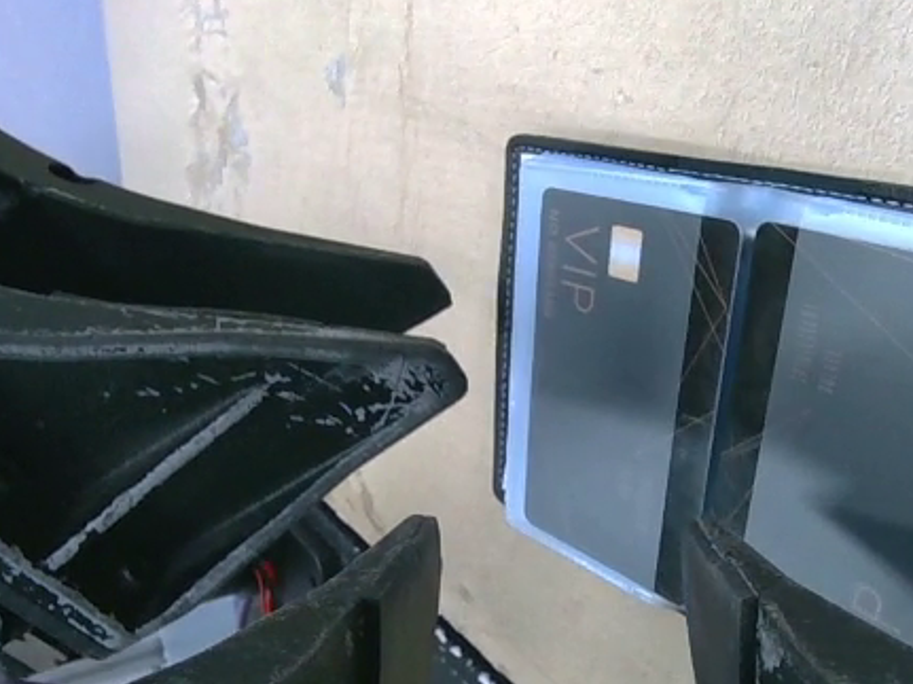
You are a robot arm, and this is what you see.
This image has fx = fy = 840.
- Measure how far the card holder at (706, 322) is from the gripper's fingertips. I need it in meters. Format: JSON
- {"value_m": 0.052}
